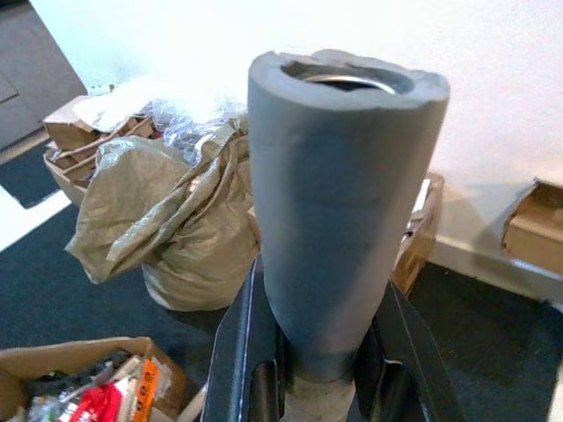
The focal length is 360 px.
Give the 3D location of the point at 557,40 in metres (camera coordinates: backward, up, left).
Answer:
(-0.529, 0.250, -0.411)

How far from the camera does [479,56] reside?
1.976 feet

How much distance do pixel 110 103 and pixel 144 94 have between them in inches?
5.11

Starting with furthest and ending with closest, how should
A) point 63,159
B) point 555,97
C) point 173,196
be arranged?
point 63,159, point 173,196, point 555,97

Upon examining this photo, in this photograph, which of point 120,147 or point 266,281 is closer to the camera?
point 266,281

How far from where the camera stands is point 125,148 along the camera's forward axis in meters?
0.898

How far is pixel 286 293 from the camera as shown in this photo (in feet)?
0.198

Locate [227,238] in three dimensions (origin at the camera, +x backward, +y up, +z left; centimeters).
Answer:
(-87.9, -7.7, 13.3)

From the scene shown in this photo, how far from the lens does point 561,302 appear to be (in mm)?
808

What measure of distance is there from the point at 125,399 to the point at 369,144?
88.0 centimetres

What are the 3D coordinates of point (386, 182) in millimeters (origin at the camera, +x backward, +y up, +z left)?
(-58, 4, -17)

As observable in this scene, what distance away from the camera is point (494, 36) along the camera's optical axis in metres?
0.571

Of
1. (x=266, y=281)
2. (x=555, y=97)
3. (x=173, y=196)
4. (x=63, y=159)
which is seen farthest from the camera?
(x=63, y=159)

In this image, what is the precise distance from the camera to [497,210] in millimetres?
758

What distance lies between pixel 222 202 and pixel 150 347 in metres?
0.373

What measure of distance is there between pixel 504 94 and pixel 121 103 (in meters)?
1.072

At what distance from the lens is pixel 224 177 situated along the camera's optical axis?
86.6cm

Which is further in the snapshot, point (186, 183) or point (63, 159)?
point (63, 159)

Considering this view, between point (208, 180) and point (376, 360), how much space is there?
2.644 feet

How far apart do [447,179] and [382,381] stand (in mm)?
808

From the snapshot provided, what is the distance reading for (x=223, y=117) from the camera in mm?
947

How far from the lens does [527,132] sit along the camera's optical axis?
0.627 meters

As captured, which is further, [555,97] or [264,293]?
[555,97]
